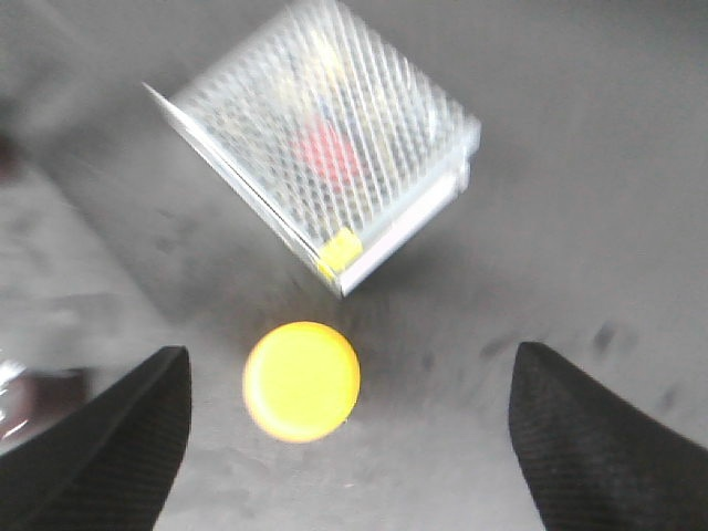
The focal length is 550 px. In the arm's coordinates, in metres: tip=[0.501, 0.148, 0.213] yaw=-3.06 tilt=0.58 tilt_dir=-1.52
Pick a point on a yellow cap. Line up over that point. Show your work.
Yellow cap: pixel (301, 373)
Going straight down, the gripper lands at: (344, 377)
Gap right in the picture ≈ -0.015 m
Gap up in the picture ≈ 0.001 m
Picture right, in the arm's axes = (cos(yaw), sin(yaw)) = (cos(-3.06), sin(-3.06)) = (-0.997, -0.082)
Picture up, in the arm's axes = (-sin(yaw), cos(yaw)) = (0.082, -0.997)
Move = gap right · picture right + gap up · picture up = -0.015 · (-0.997, -0.082) + 0.001 · (0.082, -0.997) = (0.015, 0.000) m
Goal = tip + move = (0.501, 0.148) + (0.015, 0.000) = (0.516, 0.148) m
Distance to move = √(0.015² + 0.000²) = 0.015 m
Already lined up (within 0.02 m)? 0.015 < 0.02, so yes
